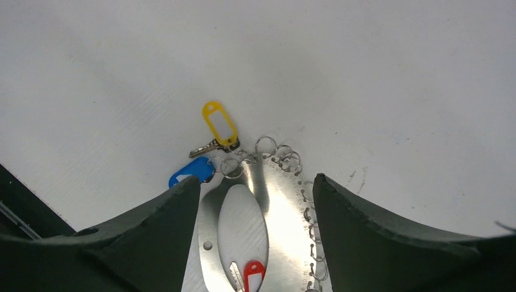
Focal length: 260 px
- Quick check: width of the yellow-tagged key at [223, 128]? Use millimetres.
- 23 mm
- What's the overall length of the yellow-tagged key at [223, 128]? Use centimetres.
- 5.0 cm
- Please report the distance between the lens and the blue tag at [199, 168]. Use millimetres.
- 264 mm
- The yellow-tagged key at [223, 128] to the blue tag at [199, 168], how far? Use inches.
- 1.9 in
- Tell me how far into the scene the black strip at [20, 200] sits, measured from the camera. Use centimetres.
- 24.1 cm
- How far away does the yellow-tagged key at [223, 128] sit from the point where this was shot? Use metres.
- 0.273 m
